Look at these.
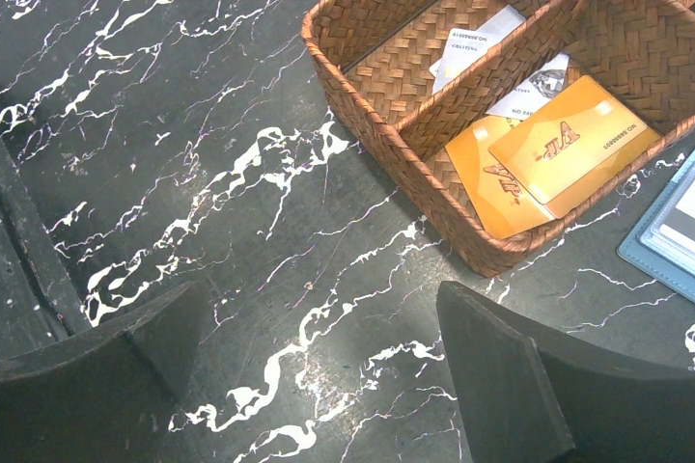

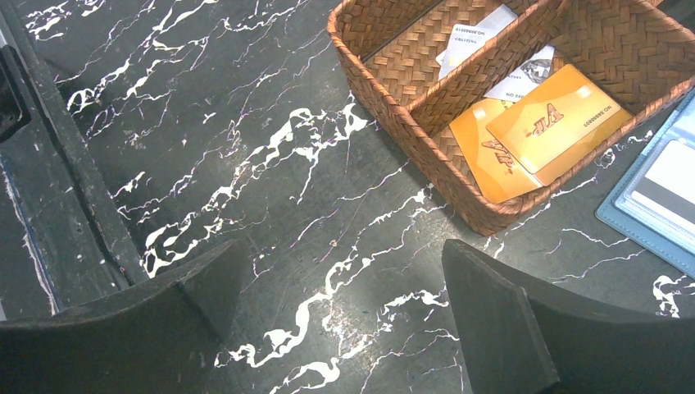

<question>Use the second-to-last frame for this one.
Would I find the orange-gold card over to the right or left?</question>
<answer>right</answer>
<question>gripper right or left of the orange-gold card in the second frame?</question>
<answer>left</answer>
